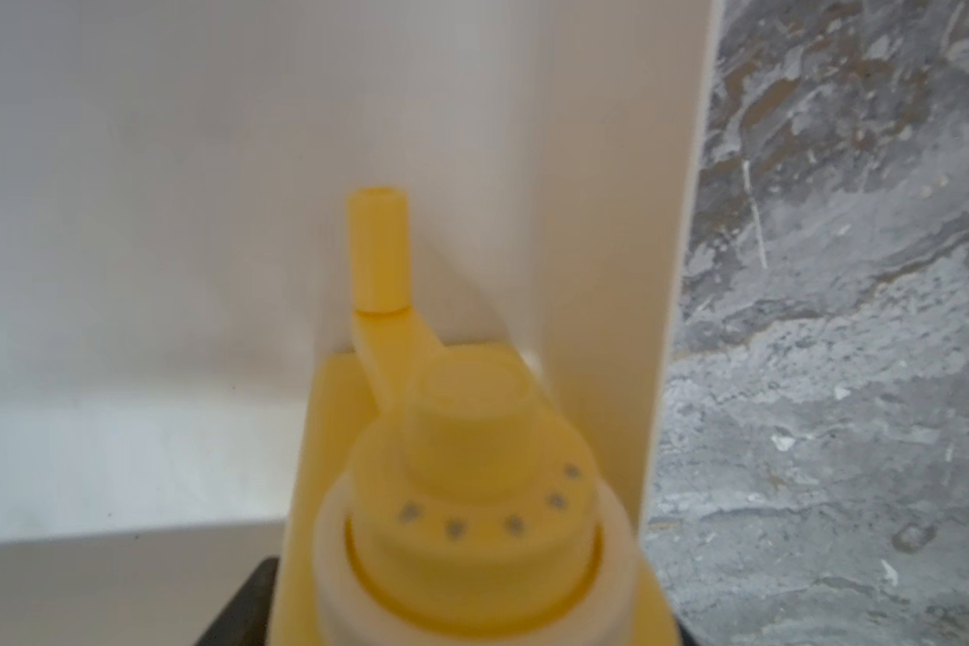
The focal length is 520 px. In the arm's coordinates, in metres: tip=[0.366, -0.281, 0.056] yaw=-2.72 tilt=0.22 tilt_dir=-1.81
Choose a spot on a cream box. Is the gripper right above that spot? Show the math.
Cream box: pixel (111, 124)
Where the gripper would land: (423, 451)
Gap right in the image ≈ -0.057 m
Gap up in the image ≈ 0.073 m
Image right, in the arm's axes = (cos(yaw), sin(yaw)) = (cos(-2.72), sin(-2.72)) = (-0.912, -0.409)
Image up, in the arm's axes = (-sin(yaw), cos(yaw)) = (0.409, -0.912)
Move = gap right * image right + gap up * image up = -0.057 * (-0.912, -0.409) + 0.073 * (0.409, -0.912) = (0.082, -0.043) m
Goal = tip + move = (0.366, -0.281) + (0.082, -0.043) = (0.448, -0.324) m
Length of the move = sqrt(0.082^2 + (-0.043)^2) = 0.093 m
Lined up (within 0.02 m)? 0.093 >= 0.02, so no
